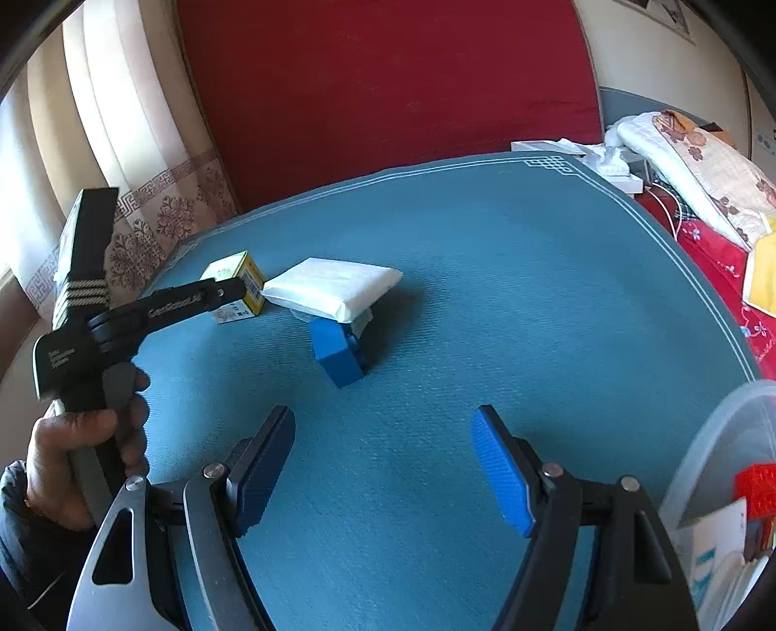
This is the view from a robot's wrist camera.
Operator: Does the blue block seen at (336, 351) measure over 4.4 cm across?
Robot: No.
Operator: i want the blue block seen at (336, 351) where the white tissue pack seen at (335, 287) is. how far left/right, up/down and forward/back in camera terms? Answer in cm. Positive means right and down and forward.
Robot: -0.3, -3.7, 1.1
